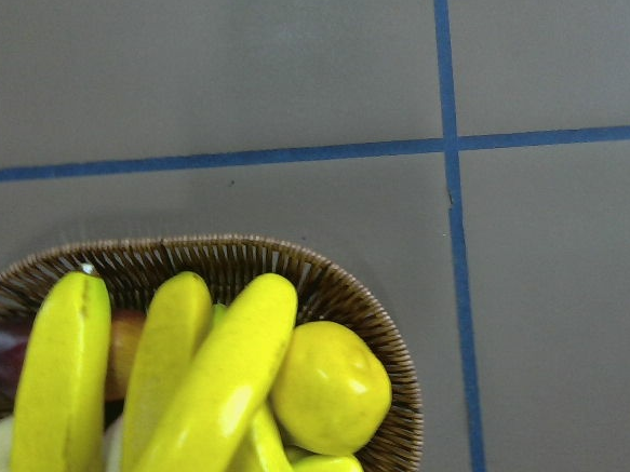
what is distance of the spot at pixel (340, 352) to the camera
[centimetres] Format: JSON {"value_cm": 29.2}
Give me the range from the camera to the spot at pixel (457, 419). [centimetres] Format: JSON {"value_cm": 35.3}
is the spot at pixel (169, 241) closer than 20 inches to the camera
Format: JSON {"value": true}
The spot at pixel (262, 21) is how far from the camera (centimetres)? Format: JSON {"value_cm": 36.0}
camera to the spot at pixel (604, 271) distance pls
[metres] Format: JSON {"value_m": 0.353}
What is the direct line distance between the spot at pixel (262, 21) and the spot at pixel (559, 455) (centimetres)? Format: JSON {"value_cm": 37.4}
